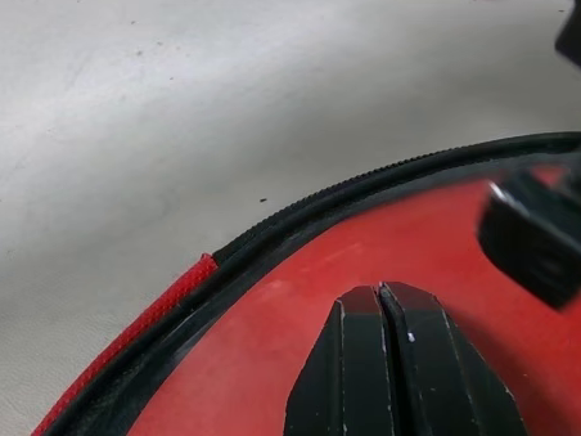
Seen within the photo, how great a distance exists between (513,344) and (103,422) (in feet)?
0.27

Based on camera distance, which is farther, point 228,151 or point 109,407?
point 228,151

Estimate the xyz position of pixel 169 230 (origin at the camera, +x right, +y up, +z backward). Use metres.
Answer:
(-0.033, -0.004, -0.140)

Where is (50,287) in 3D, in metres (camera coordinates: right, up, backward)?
(-0.061, -0.018, -0.129)

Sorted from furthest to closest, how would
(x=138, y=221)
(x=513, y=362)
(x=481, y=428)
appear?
1. (x=138, y=221)
2. (x=513, y=362)
3. (x=481, y=428)

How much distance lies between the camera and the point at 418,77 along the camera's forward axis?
6.51 inches

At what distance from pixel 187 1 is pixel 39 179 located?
0.10 meters

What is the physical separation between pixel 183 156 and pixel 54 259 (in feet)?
0.15

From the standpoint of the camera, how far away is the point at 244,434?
0.09m

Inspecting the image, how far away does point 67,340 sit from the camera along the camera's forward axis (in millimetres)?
119

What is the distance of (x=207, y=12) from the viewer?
0.20 m

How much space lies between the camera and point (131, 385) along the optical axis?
0.336 ft

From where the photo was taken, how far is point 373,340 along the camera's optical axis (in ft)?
0.24

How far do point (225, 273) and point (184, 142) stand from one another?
60 millimetres

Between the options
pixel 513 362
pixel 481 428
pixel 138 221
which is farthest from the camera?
pixel 138 221

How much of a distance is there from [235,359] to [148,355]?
19 millimetres

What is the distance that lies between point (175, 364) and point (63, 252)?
55 millimetres

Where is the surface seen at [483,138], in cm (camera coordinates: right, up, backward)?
(5.7, 2.3, -14.5)

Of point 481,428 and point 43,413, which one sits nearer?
point 481,428

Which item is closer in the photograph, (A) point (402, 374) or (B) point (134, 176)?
(A) point (402, 374)

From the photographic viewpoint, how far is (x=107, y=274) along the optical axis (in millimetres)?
132

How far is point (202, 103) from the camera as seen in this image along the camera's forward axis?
0.17 m

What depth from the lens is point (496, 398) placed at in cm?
6.4
